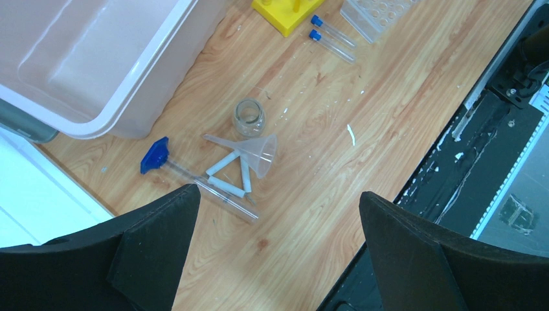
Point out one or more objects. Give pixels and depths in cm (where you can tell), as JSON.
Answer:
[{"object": "funnel", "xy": [259, 152], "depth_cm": 36.8}, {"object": "thin clear rod", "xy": [207, 188]}, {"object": "beaker", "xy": [249, 116]}]

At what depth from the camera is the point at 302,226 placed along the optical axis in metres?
0.401

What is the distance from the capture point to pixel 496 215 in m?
0.423

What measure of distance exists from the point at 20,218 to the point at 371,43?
0.570 m

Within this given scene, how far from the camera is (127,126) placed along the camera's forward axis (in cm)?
31.9

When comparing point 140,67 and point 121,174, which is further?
point 121,174

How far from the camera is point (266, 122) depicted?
1.374 feet

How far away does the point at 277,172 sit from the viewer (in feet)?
1.344

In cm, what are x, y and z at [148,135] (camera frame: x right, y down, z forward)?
(-18.9, -3.3, 40.2)

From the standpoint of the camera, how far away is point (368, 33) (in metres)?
0.453

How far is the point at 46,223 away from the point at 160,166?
0.164 meters

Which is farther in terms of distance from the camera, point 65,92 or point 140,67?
point 65,92

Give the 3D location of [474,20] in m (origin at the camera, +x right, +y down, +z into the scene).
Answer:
(0.336, -0.237, 0.474)

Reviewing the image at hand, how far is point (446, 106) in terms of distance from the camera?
44.6 cm

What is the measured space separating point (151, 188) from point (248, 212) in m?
0.140

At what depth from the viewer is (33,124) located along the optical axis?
26.5cm

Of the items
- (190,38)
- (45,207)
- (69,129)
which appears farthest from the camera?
(45,207)

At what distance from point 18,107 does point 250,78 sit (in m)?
0.272
